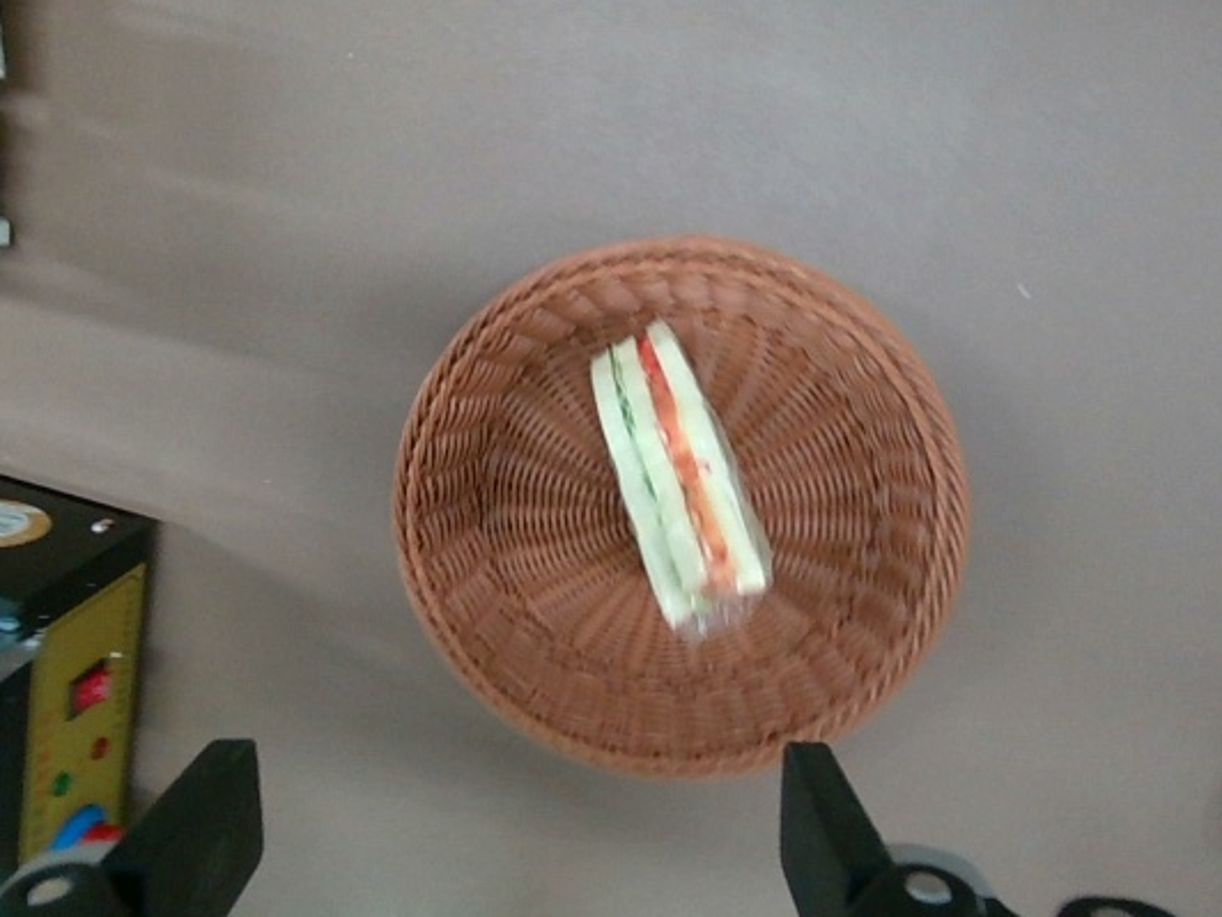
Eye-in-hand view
Input: need width of the round reddish-brown wicker basket at (508, 594)
(A) 8 inches
(B) 11 inches
(C) 5 inches
Output: B
